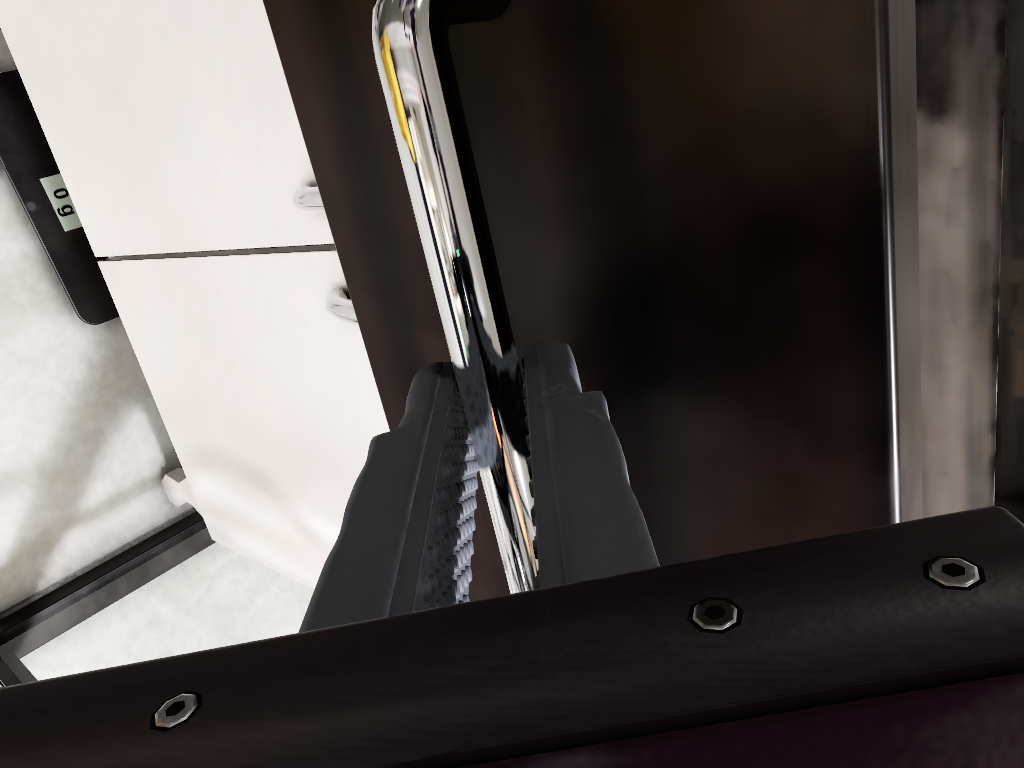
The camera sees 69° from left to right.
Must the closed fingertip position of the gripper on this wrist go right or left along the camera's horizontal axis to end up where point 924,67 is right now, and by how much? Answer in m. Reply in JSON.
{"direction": "right", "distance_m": 0.211}

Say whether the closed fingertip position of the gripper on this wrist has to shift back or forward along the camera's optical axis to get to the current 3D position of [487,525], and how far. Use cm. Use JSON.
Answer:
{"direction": "forward", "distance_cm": 5.8}

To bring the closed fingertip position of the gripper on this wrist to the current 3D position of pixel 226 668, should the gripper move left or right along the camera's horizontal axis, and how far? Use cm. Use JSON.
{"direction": "left", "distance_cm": 2.5}

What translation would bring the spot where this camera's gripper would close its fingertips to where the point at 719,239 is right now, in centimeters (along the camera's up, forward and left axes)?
(3.2, -3.6, -4.4)

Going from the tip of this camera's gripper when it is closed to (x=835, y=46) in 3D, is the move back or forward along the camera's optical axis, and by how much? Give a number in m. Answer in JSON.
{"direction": "back", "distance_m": 0.064}

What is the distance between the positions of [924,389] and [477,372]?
0.374m

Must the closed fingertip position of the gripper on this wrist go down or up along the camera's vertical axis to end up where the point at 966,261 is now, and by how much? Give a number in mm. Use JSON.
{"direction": "up", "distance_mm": 69}

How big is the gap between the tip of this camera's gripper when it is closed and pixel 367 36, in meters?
0.097

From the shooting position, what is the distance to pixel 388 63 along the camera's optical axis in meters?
0.143

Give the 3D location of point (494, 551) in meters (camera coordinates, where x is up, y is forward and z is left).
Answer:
(-0.055, 0.247, 0.006)

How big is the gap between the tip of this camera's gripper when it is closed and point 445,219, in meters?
0.051

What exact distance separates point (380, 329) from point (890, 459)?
151mm

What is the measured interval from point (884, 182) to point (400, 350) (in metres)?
0.149

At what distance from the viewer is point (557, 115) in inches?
6.39

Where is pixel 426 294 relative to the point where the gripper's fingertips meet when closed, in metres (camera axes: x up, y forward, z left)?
(0.029, 0.030, 0.022)

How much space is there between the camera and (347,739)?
0.062m

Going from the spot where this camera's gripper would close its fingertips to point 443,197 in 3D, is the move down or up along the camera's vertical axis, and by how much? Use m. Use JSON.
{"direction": "up", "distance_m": 0.041}

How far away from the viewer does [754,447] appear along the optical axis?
0.164 metres

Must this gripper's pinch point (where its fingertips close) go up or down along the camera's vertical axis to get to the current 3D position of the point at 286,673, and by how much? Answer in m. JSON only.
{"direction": "down", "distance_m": 0.025}

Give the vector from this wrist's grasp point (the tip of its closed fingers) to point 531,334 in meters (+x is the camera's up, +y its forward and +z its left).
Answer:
(0.016, 0.009, -0.008)
